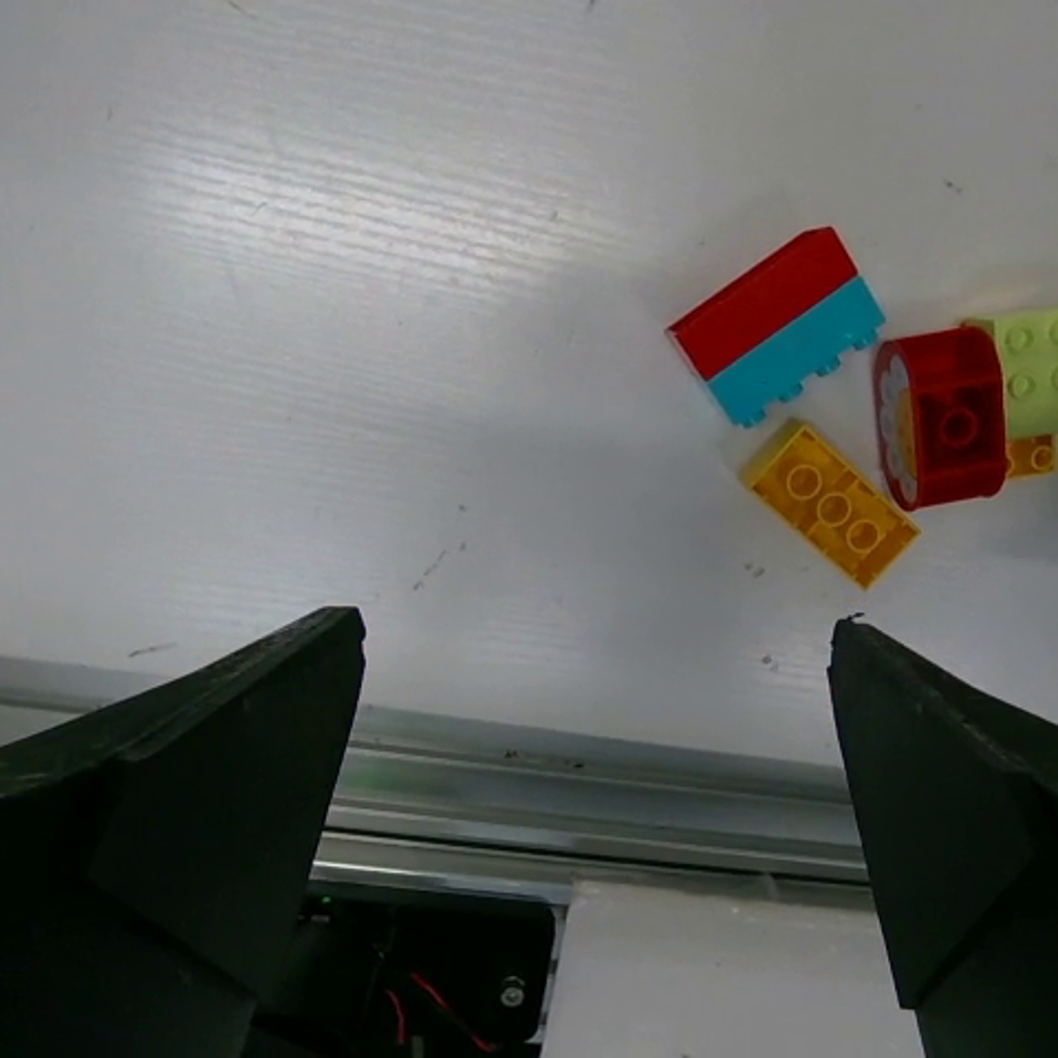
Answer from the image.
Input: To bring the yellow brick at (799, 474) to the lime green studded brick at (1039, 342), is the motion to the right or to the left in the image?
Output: right
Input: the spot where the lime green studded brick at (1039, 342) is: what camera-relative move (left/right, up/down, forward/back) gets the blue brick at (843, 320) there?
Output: right 6.8 centimetres, then down 0.7 centimetres, then forward 0.0 centimetres
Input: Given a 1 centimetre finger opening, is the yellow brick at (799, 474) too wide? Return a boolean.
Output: true
